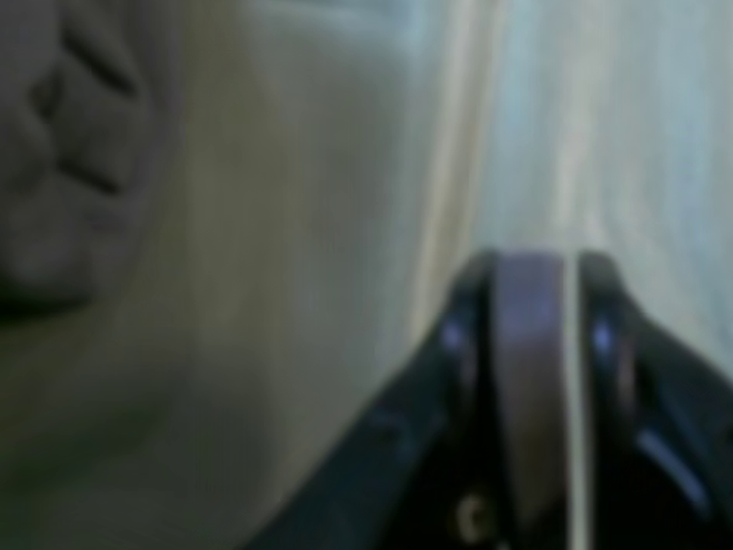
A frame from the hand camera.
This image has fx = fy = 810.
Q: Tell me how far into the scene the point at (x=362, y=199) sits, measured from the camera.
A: 22.0 cm
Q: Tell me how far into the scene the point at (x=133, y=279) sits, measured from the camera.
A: 22.4 cm
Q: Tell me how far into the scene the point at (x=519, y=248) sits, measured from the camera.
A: 20.8 cm
